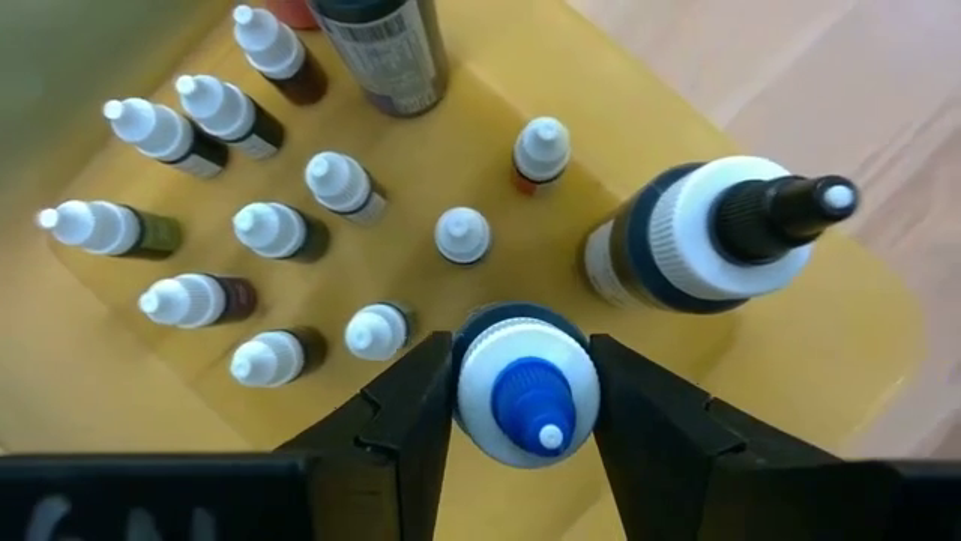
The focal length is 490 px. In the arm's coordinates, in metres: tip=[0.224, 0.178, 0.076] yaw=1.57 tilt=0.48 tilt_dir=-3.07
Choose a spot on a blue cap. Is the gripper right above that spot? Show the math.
Blue cap: at (526, 394)
Going straight down, the gripper lands at: (529, 359)
Error right in the image ≈ -0.002 m
Error up in the image ≈ -0.005 m
Image right, in the arm's axes = (cos(yaw), sin(yaw)) = (cos(1.57), sin(1.57)) = (0.001, 1.000)
Image up, in the arm's axes = (-sin(yaw), cos(yaw)) = (-1.000, 0.001)
Move = error right * image right + error up * image up = -0.002 * (0.001, 1.000) + (-0.005) * (-1.000, 0.001) = (0.005, -0.002) m
New position = tip + move = (0.224, 0.178) + (0.005, -0.002) = (0.229, 0.176) m
Length of the move = sqrt(0.005^2 + (-0.002)^2) = 0.005 m
Lined up (within 0.02 m)? 0.005 < 0.02, so yes
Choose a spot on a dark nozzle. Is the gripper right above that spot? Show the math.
Dark nozzle: at (760, 220)
Going straight down, the gripper lands at: (529, 359)
Error right in the image ≈ 0.037 m
Error up in the image ≈ 0.024 m
Image right, in the arm's axes = (cos(yaw), sin(yaw)) = (cos(1.57), sin(1.57)) = (0.001, 1.000)
Image up, in the arm's axes = (-sin(yaw), cos(yaw)) = (-1.000, 0.001)
Move = error right * image right + error up * image up = 0.037 * (0.001, 1.000) + 0.024 * (-1.000, 0.001) = (-0.024, 0.037) m
New position = tip + move = (0.224, 0.178) + (-0.024, 0.037) = (0.200, 0.215) m
Length of the move = sqrt((-0.024)^2 + 0.037^2) = 0.044 m
Lined up (within 0.02 m)? 0.044 >= 0.02, so no
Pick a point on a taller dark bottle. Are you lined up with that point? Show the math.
Taller dark bottle: at (383, 53)
Going straight down, the gripper lands at: (529, 359)
Error right in the image ≈ -0.039 m
Error up in the image ≈ 0.085 m
Image right, in the arm's axes = (cos(yaw), sin(yaw)) = (cos(1.57), sin(1.57)) = (0.001, 1.000)
Image up, in the arm's axes = (-sin(yaw), cos(yaw)) = (-1.000, 0.001)
Move = error right * image right + error up * image up = -0.039 * (0.001, 1.000) + 0.085 * (-1.000, 0.001) = (-0.085, -0.039) m
New position = tip + move = (0.224, 0.178) + (-0.085, -0.039) = (0.139, 0.139) m
Length of the move = sqrt((-0.085)^2 + (-0.039)^2) = 0.094 m
Lined up (within 0.02 m)? 0.094 >= 0.02, so no
